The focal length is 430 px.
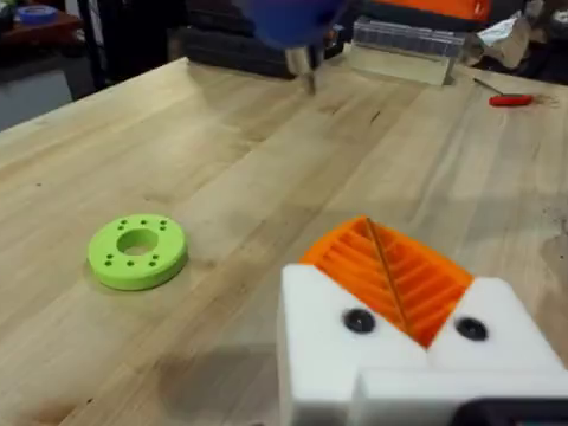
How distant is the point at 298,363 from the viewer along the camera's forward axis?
0.327 feet

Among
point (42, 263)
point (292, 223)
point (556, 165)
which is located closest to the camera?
point (42, 263)

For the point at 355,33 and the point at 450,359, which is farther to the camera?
the point at 355,33

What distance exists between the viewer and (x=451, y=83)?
83.0 centimetres

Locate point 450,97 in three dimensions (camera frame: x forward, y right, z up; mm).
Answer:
(770, 289, 201)

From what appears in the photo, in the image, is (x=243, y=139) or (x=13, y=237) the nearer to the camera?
(x=13, y=237)

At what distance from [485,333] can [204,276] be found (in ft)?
1.007

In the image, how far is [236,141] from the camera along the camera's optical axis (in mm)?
602

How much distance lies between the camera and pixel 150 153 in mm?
562

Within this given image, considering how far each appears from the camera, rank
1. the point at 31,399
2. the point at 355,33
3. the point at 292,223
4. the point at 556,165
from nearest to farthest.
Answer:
the point at 31,399 → the point at 292,223 → the point at 556,165 → the point at 355,33

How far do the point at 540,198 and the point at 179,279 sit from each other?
1.417 ft

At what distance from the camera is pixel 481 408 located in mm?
83

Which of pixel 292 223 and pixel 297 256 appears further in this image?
pixel 292 223

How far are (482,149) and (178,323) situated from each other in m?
0.489

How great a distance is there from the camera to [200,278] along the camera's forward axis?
38.9cm

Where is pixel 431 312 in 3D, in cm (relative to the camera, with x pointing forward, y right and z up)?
(12.8, 4.3, -2.9)

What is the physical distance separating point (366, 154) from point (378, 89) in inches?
9.65

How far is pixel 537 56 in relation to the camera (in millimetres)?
1480

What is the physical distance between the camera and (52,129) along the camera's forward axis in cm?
60.1

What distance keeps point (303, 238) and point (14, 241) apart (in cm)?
28.7

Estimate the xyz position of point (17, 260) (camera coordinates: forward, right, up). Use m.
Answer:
(0.391, -0.250, -0.045)

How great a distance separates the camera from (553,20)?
4.823ft

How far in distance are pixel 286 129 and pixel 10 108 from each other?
4.022ft
